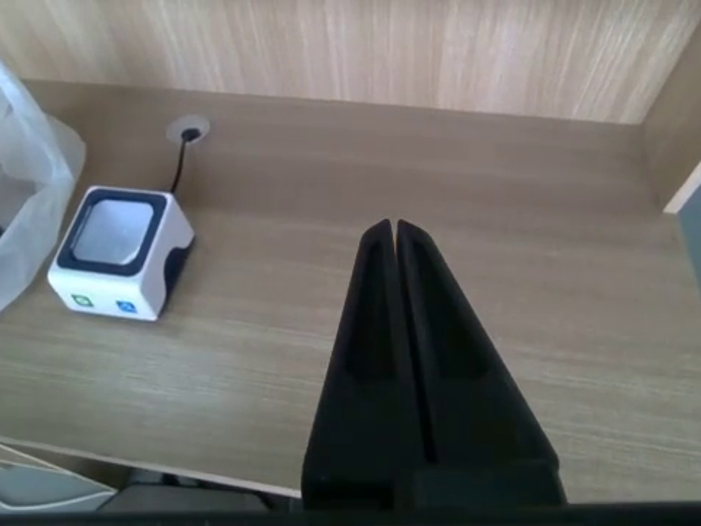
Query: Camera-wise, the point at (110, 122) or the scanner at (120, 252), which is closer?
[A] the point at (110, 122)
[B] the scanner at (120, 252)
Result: B
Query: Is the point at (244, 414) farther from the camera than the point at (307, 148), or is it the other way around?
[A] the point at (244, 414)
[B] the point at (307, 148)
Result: B
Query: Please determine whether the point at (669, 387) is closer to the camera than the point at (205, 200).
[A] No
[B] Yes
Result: B
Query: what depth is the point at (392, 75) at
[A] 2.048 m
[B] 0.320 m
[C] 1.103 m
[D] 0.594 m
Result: D
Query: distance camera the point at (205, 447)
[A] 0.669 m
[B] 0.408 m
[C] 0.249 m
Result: B
